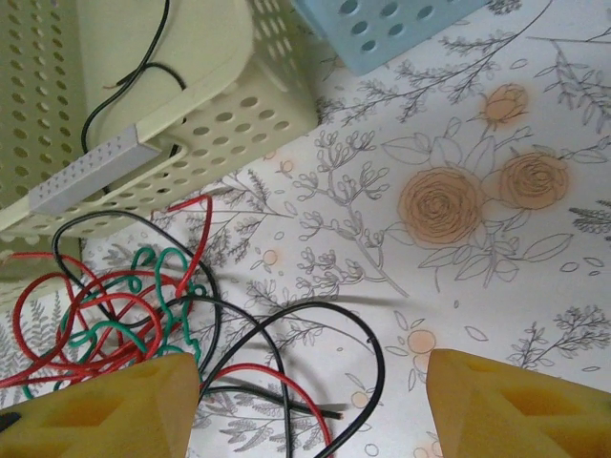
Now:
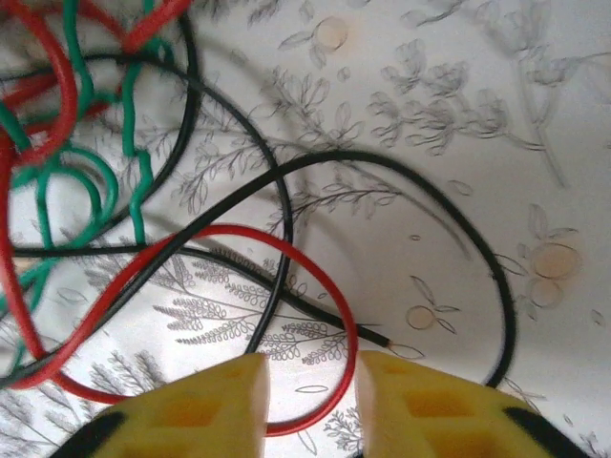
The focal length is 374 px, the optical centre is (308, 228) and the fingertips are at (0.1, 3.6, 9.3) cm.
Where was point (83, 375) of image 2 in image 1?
out of view
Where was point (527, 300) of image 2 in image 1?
[416, 371]
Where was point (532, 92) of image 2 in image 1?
[368, 252]
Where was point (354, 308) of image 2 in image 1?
[322, 403]
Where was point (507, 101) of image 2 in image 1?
[358, 261]
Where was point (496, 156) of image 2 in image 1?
[365, 290]
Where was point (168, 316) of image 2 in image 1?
[227, 435]
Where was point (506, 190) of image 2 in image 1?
[377, 307]
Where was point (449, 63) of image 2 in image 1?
[325, 252]
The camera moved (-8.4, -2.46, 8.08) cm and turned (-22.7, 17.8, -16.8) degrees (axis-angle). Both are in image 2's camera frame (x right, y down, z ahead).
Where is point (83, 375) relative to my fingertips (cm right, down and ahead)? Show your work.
In image 1: out of view, so can't triangulate
Estimated depth ≈ 13.6 cm
Right of the camera = (x - centre x) * depth / focal length = (83 - 308) * 13.6 / 374 = -8.2 cm
Down from the camera = (y - centre y) * depth / focal length = (375 - 228) * 13.6 / 374 = 5.3 cm
Offset = (right, down, depth) - fingertips = (-8.2, 5.3, 13.6) - (0.1, 3.6, 9.3) = (-8.3, 1.7, 4.3) cm
Between the fingers? no
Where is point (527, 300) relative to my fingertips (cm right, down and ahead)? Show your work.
In image 1: (416, 371)
Lens distortion: small
Without the rotation = (416, 371) rotated by (22.7, -17.8, 16.8) degrees = (273, 222)
Disparity in x = 273 - 527 = -254 px
Pixels from centre = 273 - 308 = -35 px
Depth = (focal length * move right - pixels from centre * move ahead) / disparity = (374 * (-8.4) - (-35) * 8.08) / (-254) = (-3141.6 - (-282.8)) / (-254) = -2858.8 / (-254) = 11.3 cm
Right of the camera = (x - centre x) * depth / focal length = (527 - 308) * 11.3 / 374 = 6.6 cm
Down from the camera = (y - centre y) * depth / focal length = (300 - 228) * 11.3 / 374 = 2.2 cm
Offset = (right, down, depth) - fingertips = (6.6, 2.2, 11.3) - (0.1, 3.6, 9.3) = (6.5, -1.4, 2.0) cm
Between the fingers? no
